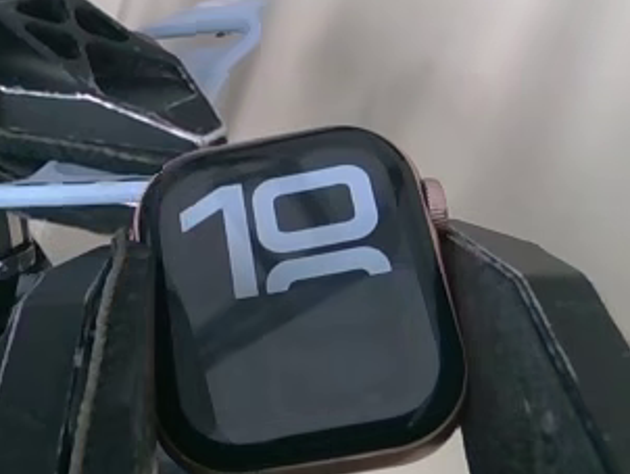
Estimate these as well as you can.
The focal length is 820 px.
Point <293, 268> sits 9.3 centimetres from the camera.
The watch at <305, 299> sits 9.1 centimetres from the camera.
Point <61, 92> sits 11.0 centimetres from the camera.
